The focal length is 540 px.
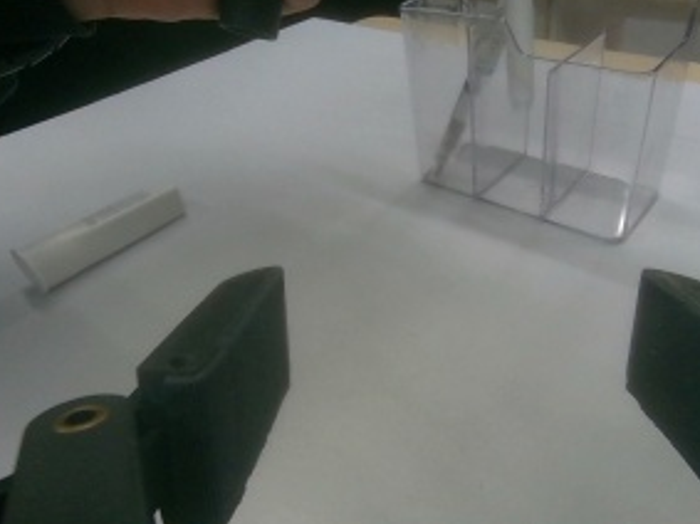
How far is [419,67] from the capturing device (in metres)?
0.278

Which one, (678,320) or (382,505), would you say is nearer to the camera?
(678,320)

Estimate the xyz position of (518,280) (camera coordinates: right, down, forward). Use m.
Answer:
(0.080, 0.009, 0.247)

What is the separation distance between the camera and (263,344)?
3.49 inches

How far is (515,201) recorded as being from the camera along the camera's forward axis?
28.3 cm

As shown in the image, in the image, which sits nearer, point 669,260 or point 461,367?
point 461,367

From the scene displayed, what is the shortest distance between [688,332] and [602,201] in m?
0.187

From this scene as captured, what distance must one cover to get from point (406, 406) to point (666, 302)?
136mm

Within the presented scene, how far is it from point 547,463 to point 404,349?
0.075m

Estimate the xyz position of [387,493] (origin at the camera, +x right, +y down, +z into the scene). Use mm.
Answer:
(13, 78, 180)

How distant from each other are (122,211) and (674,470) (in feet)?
0.962

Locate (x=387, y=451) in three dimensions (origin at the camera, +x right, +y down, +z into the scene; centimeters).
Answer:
(1.4, 6.8, 19.2)

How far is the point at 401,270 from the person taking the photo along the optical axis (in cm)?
26.7

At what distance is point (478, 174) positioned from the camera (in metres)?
0.290

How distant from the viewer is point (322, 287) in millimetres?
267

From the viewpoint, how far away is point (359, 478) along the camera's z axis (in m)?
0.186

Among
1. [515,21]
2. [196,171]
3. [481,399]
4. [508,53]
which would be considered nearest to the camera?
[481,399]

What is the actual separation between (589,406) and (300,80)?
39.6 centimetres

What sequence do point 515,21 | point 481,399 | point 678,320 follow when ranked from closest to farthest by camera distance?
point 678,320 → point 481,399 → point 515,21

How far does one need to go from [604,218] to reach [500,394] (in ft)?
0.356

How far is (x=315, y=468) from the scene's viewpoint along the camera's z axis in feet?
0.631

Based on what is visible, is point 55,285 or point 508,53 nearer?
point 508,53

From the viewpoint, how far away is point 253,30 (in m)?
0.226
